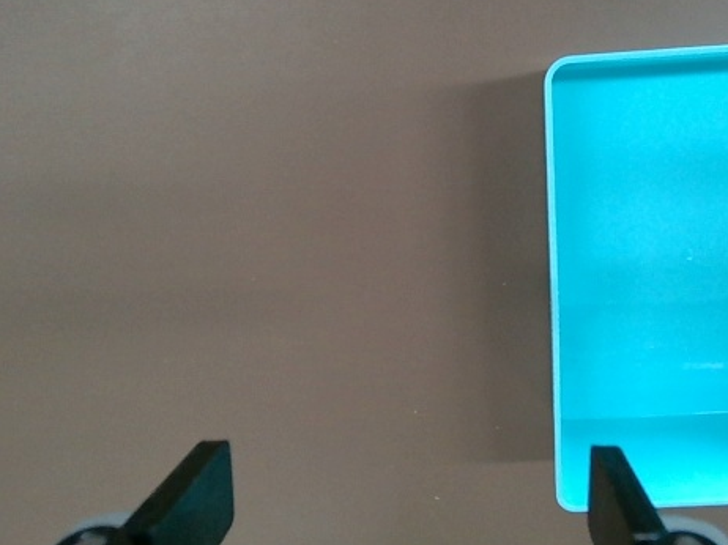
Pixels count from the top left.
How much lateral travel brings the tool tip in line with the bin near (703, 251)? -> Right by 212 mm.
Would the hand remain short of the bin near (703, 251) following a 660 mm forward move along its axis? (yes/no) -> No.
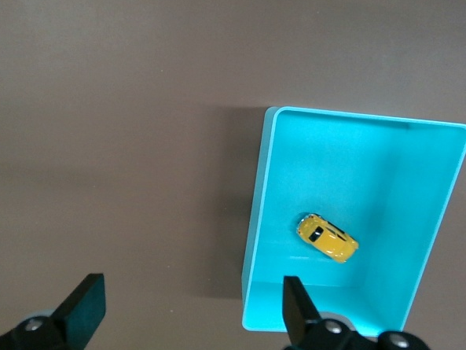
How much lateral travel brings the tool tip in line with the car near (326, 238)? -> Right by 186 mm.
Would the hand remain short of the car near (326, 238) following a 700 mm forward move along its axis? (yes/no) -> No.
